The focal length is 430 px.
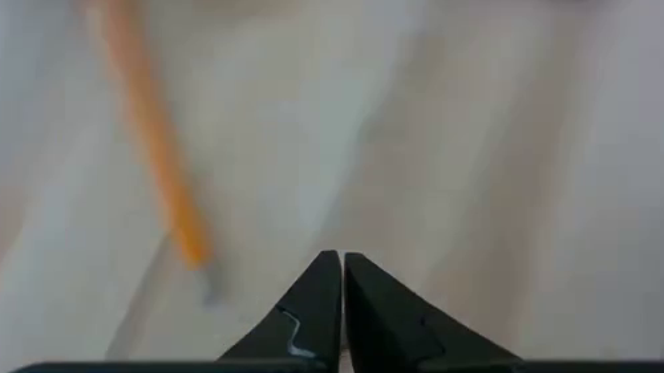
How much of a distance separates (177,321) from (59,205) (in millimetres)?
57

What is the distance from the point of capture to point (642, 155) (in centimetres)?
17.8

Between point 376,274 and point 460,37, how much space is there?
4.69 inches

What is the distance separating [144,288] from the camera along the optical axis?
0.140 m

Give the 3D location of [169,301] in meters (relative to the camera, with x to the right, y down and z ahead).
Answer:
(-0.055, 0.039, 0.141)

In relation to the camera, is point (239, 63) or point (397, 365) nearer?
point (397, 365)

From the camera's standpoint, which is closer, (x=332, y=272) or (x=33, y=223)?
(x=332, y=272)

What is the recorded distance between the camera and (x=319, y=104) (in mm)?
160

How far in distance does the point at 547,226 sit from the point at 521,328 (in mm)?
39

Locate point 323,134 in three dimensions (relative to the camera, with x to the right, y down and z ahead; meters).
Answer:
(-0.003, -0.019, 0.158)

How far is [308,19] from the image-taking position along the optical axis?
0.164m

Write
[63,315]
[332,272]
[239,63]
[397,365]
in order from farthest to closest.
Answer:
[239,63]
[63,315]
[332,272]
[397,365]

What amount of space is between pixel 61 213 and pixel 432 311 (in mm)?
128

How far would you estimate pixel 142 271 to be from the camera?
0.462ft

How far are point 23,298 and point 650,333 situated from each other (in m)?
0.223

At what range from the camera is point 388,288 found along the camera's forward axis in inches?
3.28

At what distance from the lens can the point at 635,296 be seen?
0.168m

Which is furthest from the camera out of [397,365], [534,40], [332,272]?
[534,40]

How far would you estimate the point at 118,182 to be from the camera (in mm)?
144

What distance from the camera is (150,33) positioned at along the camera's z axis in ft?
0.504

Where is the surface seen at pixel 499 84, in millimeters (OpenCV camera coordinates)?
(65, -40, 173)

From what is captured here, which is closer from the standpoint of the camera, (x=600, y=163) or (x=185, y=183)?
(x=185, y=183)

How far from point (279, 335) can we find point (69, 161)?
118 mm
